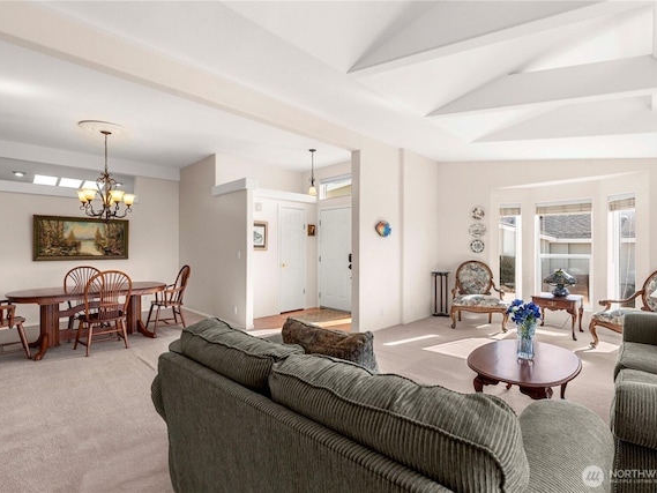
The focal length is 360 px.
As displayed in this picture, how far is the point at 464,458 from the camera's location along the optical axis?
0.74 metres

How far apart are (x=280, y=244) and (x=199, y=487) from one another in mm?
5109

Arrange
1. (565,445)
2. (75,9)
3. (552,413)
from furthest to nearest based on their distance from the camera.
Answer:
(75,9) > (552,413) > (565,445)

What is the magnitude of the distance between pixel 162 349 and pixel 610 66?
5.32 meters

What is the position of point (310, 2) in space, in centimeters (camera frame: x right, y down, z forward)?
(-12, -154, 227)

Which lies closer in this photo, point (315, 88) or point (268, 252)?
point (315, 88)

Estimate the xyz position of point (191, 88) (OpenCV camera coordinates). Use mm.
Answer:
(-1122, -1289, 2890)

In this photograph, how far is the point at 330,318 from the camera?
19.9 ft

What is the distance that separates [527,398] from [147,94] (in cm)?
445

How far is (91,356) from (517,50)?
17.2ft

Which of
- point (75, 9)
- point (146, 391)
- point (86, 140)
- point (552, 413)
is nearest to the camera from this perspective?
point (552, 413)

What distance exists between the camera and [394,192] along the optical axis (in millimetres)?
5279

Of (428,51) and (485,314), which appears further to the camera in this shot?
(485,314)

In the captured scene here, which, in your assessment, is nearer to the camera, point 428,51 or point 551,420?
point 551,420

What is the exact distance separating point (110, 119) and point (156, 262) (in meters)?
3.00

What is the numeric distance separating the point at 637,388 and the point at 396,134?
12.3 ft

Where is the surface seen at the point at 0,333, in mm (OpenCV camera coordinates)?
(-4593, 1212, 4889)

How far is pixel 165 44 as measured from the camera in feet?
8.49

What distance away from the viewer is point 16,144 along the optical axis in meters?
5.14

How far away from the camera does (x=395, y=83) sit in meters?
3.31

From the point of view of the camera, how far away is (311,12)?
234 centimetres

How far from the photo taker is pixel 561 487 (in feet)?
2.99

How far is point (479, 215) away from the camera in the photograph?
5.88m
